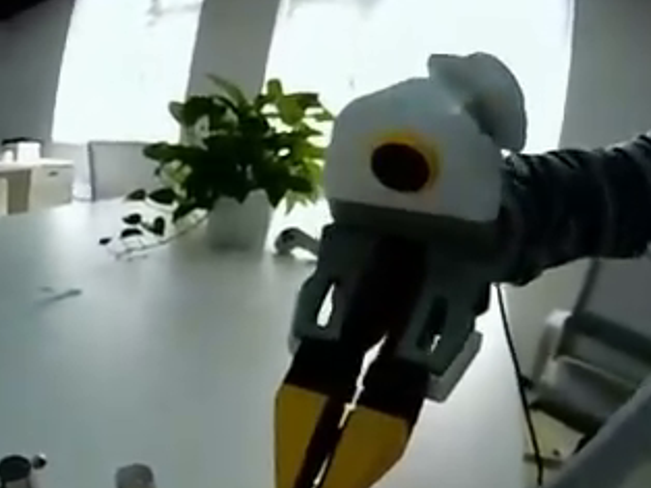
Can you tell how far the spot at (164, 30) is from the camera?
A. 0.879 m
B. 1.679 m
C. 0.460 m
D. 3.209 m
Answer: D.
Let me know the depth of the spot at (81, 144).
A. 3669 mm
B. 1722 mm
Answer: A.
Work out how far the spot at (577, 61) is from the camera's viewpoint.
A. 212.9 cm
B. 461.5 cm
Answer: A.
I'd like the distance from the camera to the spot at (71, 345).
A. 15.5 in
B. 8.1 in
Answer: A.
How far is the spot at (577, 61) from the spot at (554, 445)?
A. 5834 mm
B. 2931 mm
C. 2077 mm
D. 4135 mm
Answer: C.
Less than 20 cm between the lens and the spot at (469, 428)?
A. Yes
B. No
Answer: B.
